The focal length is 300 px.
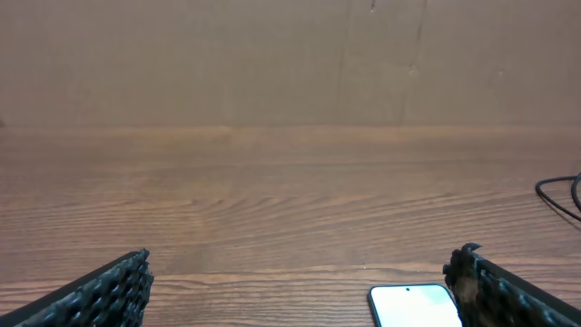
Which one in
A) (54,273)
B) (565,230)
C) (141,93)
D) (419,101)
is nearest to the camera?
(54,273)

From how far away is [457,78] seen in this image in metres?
0.610

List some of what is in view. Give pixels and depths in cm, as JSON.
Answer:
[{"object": "plain brown cardboard wall", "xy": [271, 63], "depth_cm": 56.5}]

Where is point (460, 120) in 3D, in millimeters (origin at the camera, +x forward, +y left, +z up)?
(655, -379, 97)

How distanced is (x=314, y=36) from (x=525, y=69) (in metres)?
0.454

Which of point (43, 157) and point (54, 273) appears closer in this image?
point (54, 273)

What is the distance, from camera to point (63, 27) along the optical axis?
506mm

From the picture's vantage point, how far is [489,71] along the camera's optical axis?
23.94 inches

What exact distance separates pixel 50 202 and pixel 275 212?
11.64 inches

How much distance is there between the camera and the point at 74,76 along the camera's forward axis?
546 millimetres

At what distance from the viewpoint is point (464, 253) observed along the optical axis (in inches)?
3.45

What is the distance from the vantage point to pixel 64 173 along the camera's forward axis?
1.453ft

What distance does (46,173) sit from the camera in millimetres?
439

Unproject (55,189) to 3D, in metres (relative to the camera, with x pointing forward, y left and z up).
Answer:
(0.406, 0.328, -0.035)

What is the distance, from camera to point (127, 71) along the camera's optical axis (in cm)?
54.9

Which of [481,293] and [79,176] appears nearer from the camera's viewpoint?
[481,293]

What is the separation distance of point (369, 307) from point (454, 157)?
0.362 metres

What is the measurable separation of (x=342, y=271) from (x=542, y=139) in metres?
0.566
